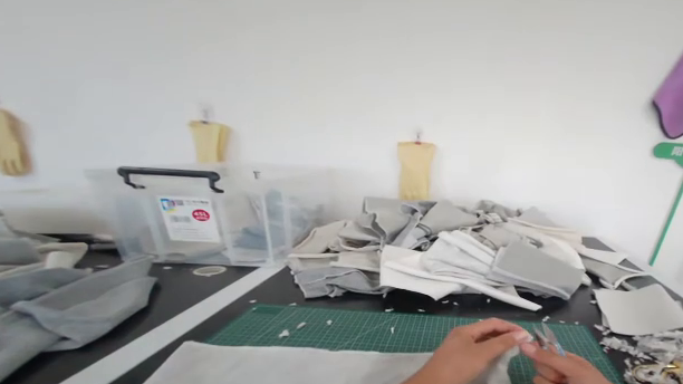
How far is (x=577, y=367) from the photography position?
0.902ft

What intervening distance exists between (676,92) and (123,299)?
1644mm

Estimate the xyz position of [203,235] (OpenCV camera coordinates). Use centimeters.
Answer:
(-31.0, 15.2, 96.9)

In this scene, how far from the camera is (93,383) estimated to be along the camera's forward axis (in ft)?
1.61

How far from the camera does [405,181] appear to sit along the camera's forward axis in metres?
1.32

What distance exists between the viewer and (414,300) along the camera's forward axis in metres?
0.65

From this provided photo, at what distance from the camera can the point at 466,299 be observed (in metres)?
0.65

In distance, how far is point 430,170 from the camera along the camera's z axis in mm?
1332

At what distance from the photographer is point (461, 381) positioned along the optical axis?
0.29 meters

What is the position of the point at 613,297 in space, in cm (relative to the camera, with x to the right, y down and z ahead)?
(57.5, 29.2, 56.9)

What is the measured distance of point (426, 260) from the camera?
28.02 inches

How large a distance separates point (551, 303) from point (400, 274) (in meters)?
0.34

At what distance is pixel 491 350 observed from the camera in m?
0.32

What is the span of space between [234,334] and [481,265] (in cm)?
47.9

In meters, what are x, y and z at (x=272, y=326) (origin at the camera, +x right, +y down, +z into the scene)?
(-0.114, 0.300, 0.599)

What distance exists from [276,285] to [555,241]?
0.71 m

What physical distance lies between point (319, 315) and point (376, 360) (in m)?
0.19

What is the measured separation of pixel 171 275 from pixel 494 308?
2.452 feet
